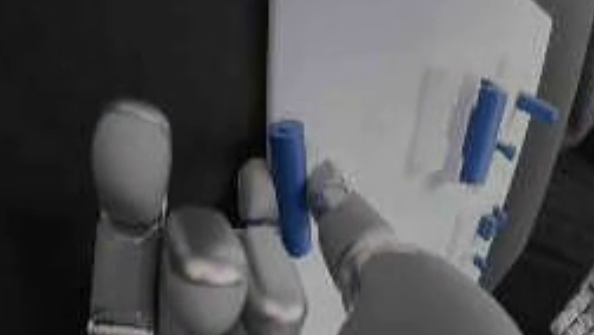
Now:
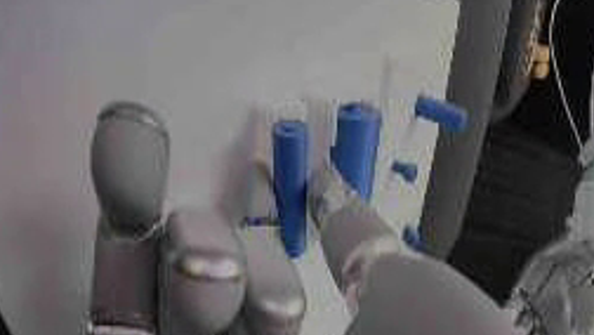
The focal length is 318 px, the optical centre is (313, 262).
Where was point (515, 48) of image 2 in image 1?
[590, 75]
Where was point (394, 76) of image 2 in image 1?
[505, 69]
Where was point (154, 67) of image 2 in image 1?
[387, 6]
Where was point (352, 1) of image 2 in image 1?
[486, 2]
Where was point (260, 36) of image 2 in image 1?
[438, 10]
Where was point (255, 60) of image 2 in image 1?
[434, 26]
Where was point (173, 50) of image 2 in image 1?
[397, 0]
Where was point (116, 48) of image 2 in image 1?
out of view
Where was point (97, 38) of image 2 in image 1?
out of view
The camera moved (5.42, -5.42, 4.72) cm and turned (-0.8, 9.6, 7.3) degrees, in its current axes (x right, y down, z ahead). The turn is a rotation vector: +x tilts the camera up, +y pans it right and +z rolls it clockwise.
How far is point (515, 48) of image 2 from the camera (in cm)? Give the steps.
In image 1: (590, 75)
Lens distortion: too large to triangulate
Depth ≈ 107.4 cm
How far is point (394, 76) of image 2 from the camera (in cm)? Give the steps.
In image 1: (505, 69)
Lens distortion: too large to triangulate
Depth ≈ 21.5 cm
